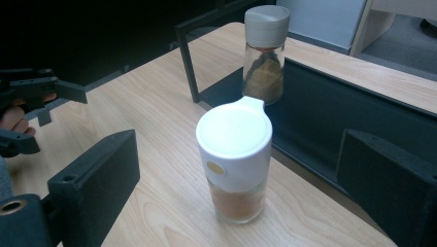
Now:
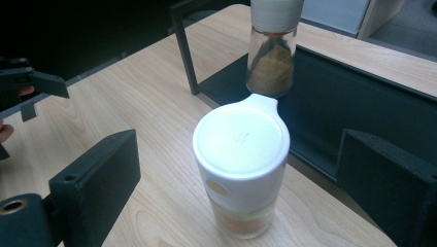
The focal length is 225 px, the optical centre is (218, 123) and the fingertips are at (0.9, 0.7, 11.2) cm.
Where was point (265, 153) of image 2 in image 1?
[253, 139]
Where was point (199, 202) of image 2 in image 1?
[200, 194]
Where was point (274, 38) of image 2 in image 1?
[266, 52]
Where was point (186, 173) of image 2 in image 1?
[188, 170]
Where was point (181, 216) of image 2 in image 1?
[184, 206]
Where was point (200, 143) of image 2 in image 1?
[202, 132]
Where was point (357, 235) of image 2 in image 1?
[337, 220]
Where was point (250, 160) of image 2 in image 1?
[241, 144]
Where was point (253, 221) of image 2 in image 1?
[245, 203]
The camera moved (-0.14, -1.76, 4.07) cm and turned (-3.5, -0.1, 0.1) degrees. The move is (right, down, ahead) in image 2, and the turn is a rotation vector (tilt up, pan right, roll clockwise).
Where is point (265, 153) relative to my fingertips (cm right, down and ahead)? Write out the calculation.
Same point in image 1: (253, 139)
Lens distortion: small
With the camera's turn undone = (253, 139) rotated by (3.5, 0.1, -0.1) degrees = (253, 125)
Shift in y = 125 − 153 = -28 px
Pixels from centre = 125 − 123 = 2 px
Depth = (focal length × move down − pixels from centre × move ahead) / shift = (225 × (-1.76) − 2 × 4.07) / (-28) = (-396 − 8.14) / (-28) = -404.14 / (-28) = 14.4 cm
Right of the camera = (x − centre x) × depth / focal length = (265 − 218) × 14.4 / 225 = 3.0 cm
Down from the camera = (y − centre y) × depth / focal length = (153 − 123) × 14.4 / 225 = 1.9 cm
Offset = (right, down, depth) − fingertips = (3.0, 1.9, 14.4) − (0.9, 0.7, 11.2) = (2.1, 1.2, 3.2) cm
Between the fingers? no
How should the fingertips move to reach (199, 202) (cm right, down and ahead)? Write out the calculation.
Same point in image 1: (200, 194)
Lens distortion: small
With the camera's turn undone = (200, 194) rotated by (3.5, 0.1, -0.1) degrees = (201, 179)
Shift in y = 179 − 202 = -23 px
Pixels from centre = 179 − 123 = 56 px
Depth = (focal length × move down − pixels from centre × move ahead) / shift = (225 × (-1.76) − 56 × 4.07) / (-23) = (-396 − 227.92) / (-23) = -623.92 / (-23) = 27.1 cm
Right of the camera = (x − centre x) × depth / focal length = (199 − 218) × 27.1 / 225 = -2.3 cm
Down from the camera = (y − centre y) × depth / focal length = (202 − 123) × 27.1 / 225 = 9.5 cm
Offset = (right, down, depth) − fingertips = (-2.3, 9.5, 27.1) − (0.9, 0.7, 11.2) = (-3.2, 8.8, 15.9) cm
Between the fingers? no
